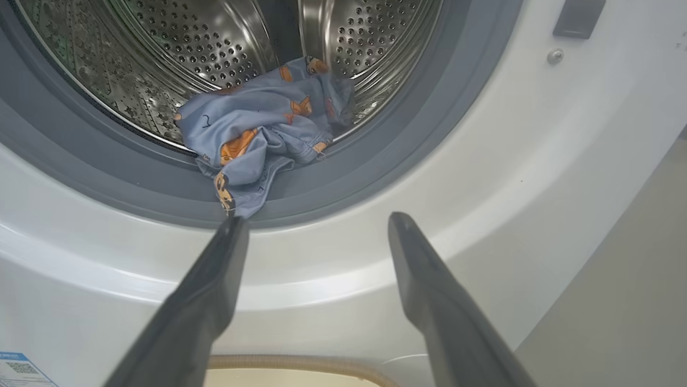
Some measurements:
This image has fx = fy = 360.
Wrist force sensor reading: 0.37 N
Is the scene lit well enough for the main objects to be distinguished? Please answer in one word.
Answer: Yes.
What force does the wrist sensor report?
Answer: The wrist sensor reports a force of 0.37 N.
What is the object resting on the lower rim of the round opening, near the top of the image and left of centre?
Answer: It is a crumpled blue-grey piece of fabric with an orange pattern, apparently a garment.
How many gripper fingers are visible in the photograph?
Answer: Two gripper fingers are visible.
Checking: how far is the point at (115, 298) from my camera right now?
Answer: 26.7 centimetres
